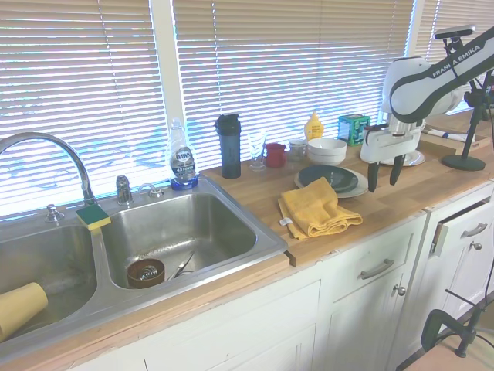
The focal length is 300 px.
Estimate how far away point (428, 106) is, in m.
0.63
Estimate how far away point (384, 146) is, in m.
0.81
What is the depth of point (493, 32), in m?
0.52
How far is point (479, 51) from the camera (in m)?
0.54
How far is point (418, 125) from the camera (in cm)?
81.9
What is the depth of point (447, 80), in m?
0.59
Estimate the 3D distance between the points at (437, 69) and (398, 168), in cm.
34.4
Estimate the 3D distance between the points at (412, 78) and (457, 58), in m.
0.08
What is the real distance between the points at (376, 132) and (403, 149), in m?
0.12
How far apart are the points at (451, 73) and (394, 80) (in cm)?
17.3
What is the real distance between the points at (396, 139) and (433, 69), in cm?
24.6
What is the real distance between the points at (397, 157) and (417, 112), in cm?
25.9
